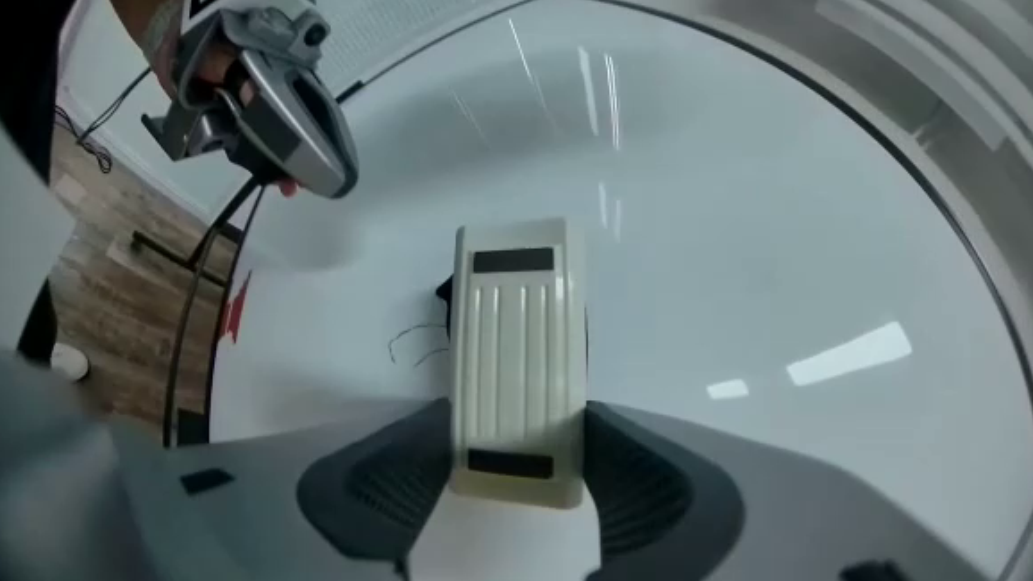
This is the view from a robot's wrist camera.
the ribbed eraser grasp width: 0.05 m
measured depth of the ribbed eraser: 0.09 m
